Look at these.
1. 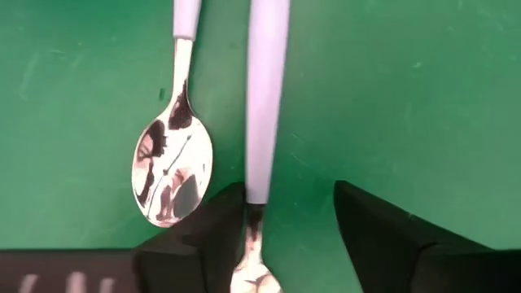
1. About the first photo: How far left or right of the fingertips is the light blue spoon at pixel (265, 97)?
0.9 cm left.
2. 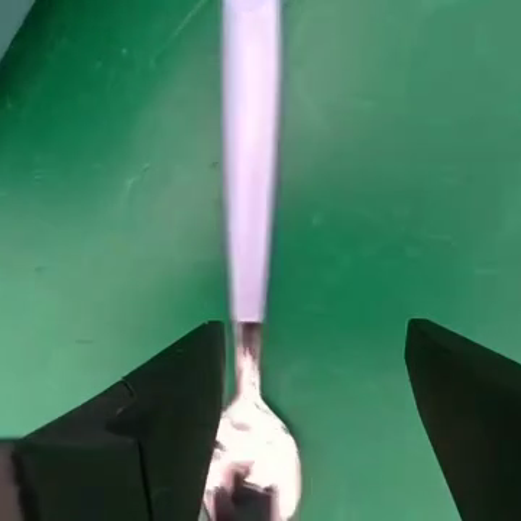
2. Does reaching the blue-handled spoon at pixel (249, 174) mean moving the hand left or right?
Left.
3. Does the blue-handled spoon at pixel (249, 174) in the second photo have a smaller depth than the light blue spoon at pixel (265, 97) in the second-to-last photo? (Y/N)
N.
